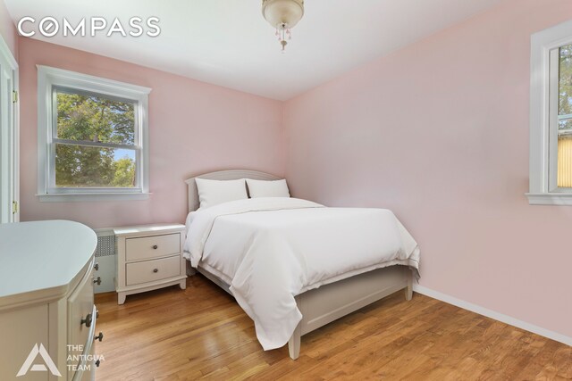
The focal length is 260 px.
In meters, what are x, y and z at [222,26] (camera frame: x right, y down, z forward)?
(-0.53, -1.37, 2.19)

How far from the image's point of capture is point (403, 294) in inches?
96.0

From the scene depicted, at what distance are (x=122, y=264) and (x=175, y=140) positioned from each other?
4.75 ft

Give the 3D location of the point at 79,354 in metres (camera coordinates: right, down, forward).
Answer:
(-0.52, 0.41, 0.66)

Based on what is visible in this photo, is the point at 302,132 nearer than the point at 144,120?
No

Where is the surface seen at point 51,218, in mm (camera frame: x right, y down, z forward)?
(-2118, 250, 2373)

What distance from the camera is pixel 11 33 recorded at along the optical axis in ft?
6.72

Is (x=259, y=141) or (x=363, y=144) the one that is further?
(x=259, y=141)

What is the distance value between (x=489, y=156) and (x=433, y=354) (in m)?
1.47

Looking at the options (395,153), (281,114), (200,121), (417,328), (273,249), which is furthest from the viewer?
(281,114)

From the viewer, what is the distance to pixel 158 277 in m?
2.42

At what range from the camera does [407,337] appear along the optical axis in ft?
5.72

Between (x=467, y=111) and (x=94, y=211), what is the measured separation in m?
3.46

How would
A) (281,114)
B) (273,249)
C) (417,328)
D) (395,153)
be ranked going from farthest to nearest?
1. (281,114)
2. (395,153)
3. (417,328)
4. (273,249)

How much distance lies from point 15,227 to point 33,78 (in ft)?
6.74

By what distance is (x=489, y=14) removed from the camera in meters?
2.01

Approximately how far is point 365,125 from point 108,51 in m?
2.70

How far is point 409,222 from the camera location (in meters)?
2.50

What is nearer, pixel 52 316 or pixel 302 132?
pixel 52 316

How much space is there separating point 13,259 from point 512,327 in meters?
2.69

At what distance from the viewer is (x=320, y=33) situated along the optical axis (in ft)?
7.55

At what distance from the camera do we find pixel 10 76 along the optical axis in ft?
6.64

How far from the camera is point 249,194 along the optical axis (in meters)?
3.42
